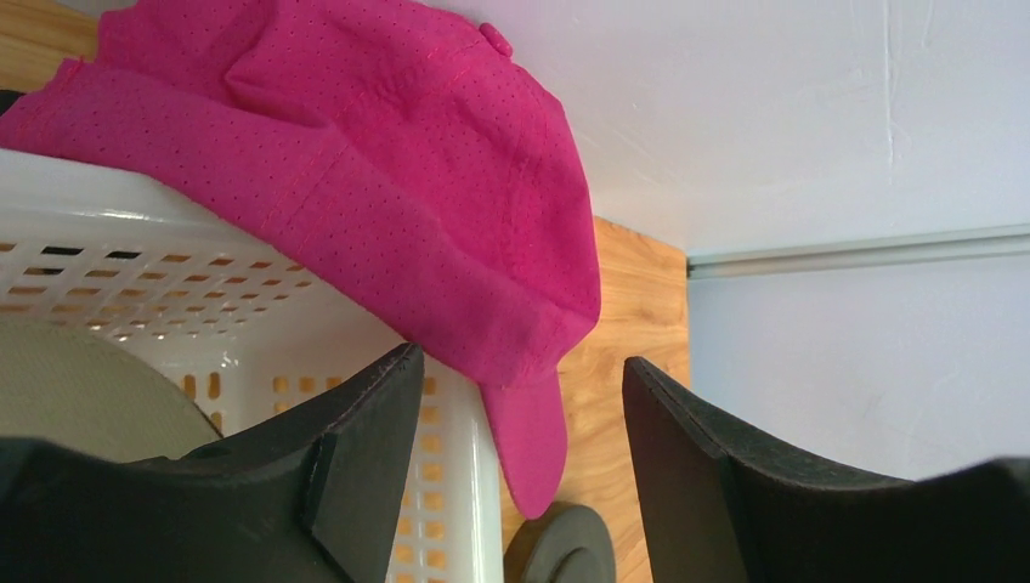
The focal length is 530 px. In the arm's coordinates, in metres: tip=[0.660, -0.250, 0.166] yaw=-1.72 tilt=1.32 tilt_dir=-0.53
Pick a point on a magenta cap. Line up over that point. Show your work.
Magenta cap: at (520, 360)
Spot straight below the gripper: (475, 365)
Gap right in the image: about 0.023 m
Gap up in the image: about 0.003 m
Image right, in the arm's axes = (cos(yaw), sin(yaw)) = (cos(-1.72), sin(-1.72)) = (-0.149, -0.989)
Image up, in the arm's axes = (-sin(yaw), cos(yaw)) = (0.989, -0.149)
Move = gap right * image right + gap up * image up = 0.023 * (-0.149, -0.989) + 0.003 * (0.989, -0.149) = (0.000, -0.023) m
New position = tip + move = (0.660, -0.250) + (0.000, -0.023) = (0.660, -0.273) m
Length of the move = sqrt(0.000^2 + (-0.023)^2) = 0.023 m
Already lined up (within 0.02 m)? 0.023 >= 0.02, so no
